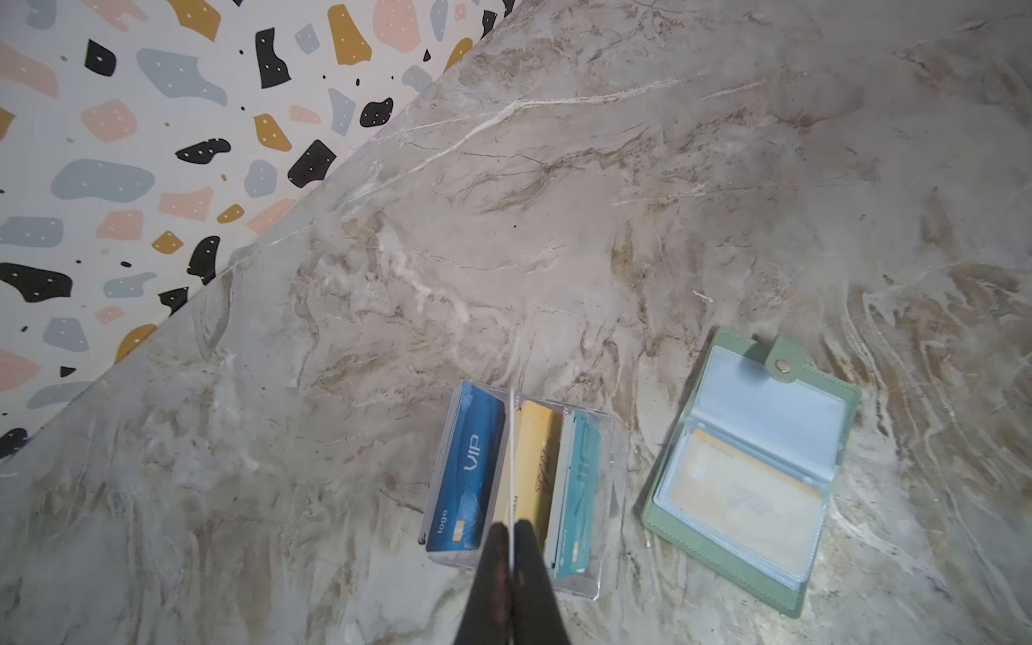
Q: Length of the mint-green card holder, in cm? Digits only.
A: 16.0
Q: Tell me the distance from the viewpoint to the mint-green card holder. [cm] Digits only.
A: 24.9
